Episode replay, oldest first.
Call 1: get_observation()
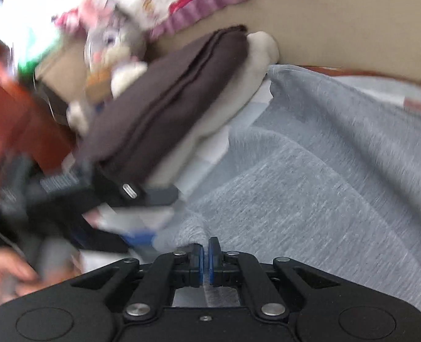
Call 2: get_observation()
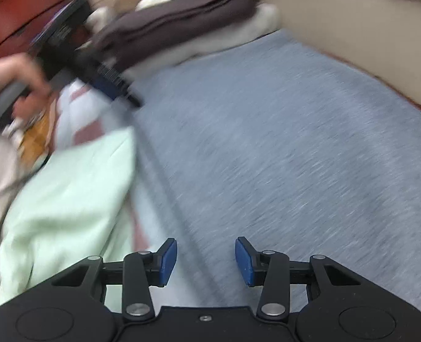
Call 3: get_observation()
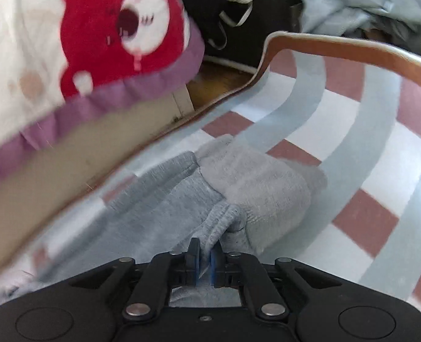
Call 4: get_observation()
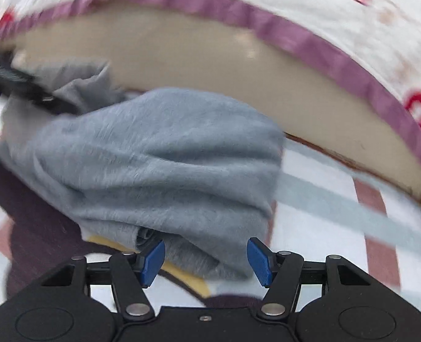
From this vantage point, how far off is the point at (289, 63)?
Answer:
About 12.9 inches.
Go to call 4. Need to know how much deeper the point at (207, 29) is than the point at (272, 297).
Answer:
About 10.3 inches.
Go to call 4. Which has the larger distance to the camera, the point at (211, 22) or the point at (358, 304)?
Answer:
The point at (211, 22).
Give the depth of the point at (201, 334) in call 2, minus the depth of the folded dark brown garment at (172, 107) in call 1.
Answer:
-10.5 inches.
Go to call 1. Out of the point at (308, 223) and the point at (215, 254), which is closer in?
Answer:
The point at (215, 254).
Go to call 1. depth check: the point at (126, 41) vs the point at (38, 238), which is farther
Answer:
The point at (126, 41).
